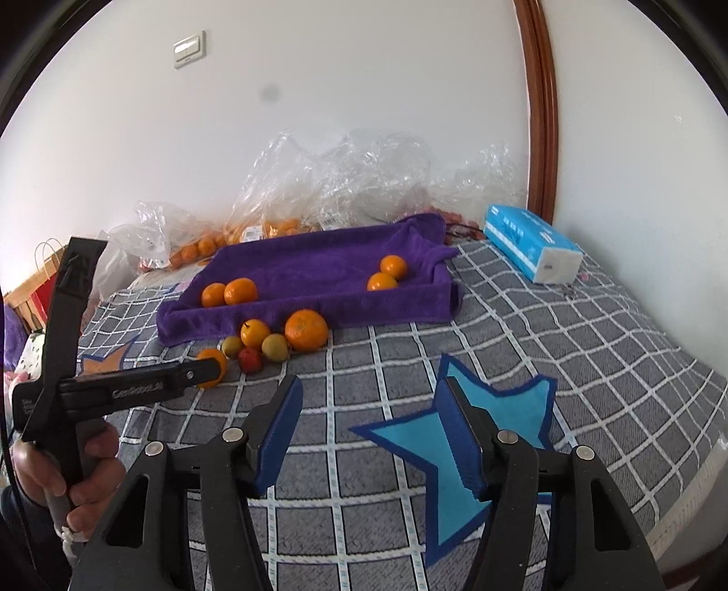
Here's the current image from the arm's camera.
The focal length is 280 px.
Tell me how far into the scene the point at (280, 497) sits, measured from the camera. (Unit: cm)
14.5 centimeters
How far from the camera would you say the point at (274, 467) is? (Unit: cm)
7.2 centimeters
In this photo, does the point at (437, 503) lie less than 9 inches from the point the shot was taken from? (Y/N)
Y
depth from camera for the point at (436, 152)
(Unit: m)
0.527 meters
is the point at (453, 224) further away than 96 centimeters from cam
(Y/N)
N
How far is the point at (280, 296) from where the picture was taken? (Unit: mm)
347 millimeters
